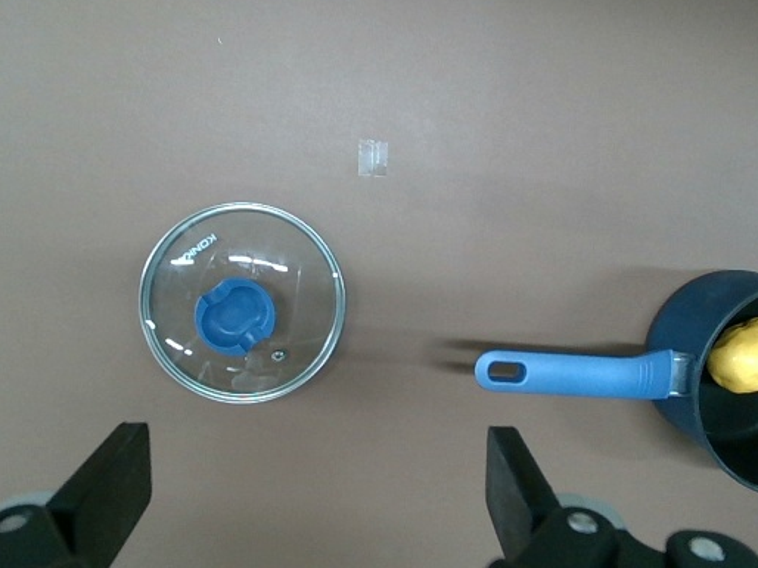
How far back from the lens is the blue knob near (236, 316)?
approx. 17.2 inches
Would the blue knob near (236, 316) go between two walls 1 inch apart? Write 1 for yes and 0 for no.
0
